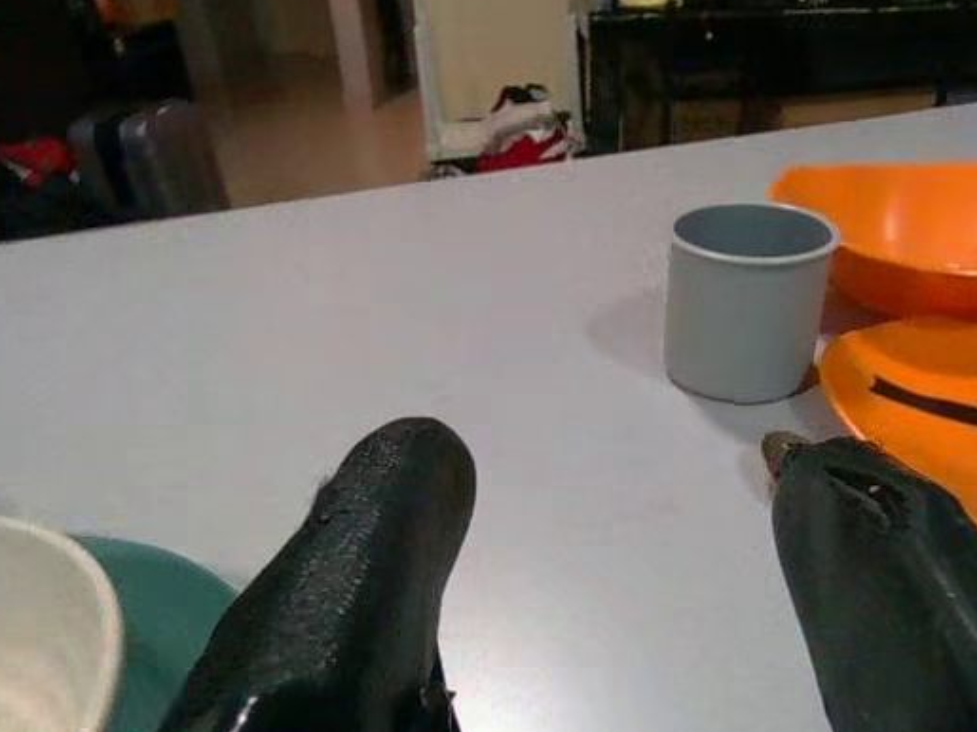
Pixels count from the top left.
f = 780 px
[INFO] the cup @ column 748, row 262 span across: 2.9 inches
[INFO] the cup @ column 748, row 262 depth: 13.6 inches
